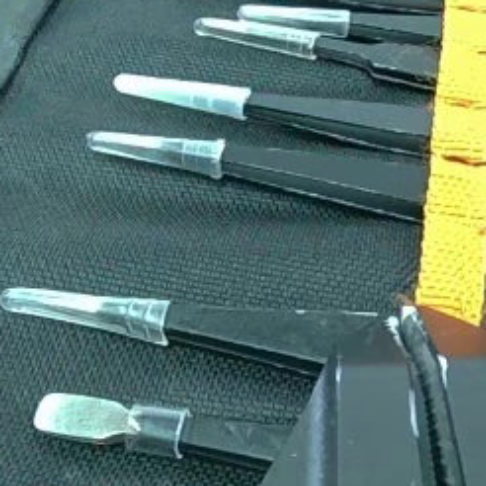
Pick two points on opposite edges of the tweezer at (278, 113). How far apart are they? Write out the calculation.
Actual size ≈ 5.9 cm
Opposite edges: (150, 99), (431, 131)
Size in pixels = √((431 − 150)² + (131 − 99)²) = 283 px
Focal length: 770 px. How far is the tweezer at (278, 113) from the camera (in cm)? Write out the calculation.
Depth = focal length × actual size ÷ size in pixels = 770 × 5.9 ÷ 283 = 16.1 cm
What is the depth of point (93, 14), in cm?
18.0
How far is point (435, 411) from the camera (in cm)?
7.3
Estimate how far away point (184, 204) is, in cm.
14.3
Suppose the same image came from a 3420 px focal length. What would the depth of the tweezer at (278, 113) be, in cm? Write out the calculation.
Depth = focal length × actual size ÷ size in pixels = 3420 × 5.9 ÷ 283 = 71.3 cm
